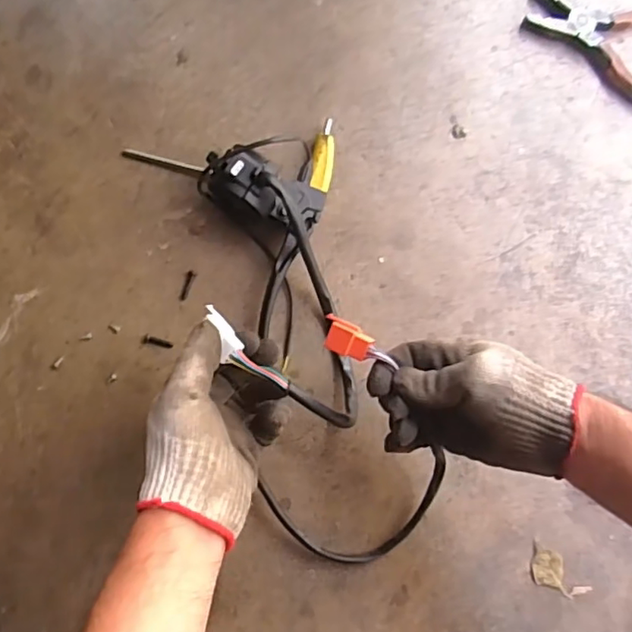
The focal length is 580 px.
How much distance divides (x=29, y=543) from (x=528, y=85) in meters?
0.611

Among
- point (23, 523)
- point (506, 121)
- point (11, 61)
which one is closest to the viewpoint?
point (23, 523)

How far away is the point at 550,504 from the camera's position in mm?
533

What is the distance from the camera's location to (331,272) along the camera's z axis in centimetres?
53.0

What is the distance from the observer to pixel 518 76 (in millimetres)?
576

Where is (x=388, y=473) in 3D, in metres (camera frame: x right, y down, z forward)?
(0.065, 0.142, 0.512)

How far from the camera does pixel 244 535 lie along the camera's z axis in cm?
49.3

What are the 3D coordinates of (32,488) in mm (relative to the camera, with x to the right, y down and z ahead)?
(-244, 149, 475)

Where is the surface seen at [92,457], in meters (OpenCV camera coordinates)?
(-0.193, 0.123, 0.482)

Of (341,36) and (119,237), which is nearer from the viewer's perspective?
(119,237)

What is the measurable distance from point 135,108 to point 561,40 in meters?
0.400

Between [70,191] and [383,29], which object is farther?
[383,29]

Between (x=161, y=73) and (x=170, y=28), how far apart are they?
0.136 feet

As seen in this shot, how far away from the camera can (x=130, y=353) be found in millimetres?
495

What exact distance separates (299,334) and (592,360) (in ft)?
0.910

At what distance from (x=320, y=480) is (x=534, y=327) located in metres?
0.244

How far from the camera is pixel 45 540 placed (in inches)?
18.45

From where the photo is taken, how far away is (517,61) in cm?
57.6

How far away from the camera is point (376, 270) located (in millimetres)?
535

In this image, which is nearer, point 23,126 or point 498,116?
point 23,126

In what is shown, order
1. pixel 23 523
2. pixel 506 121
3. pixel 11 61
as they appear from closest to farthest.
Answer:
pixel 23 523, pixel 11 61, pixel 506 121

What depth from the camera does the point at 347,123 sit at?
54.8cm

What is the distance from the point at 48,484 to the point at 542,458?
0.393m
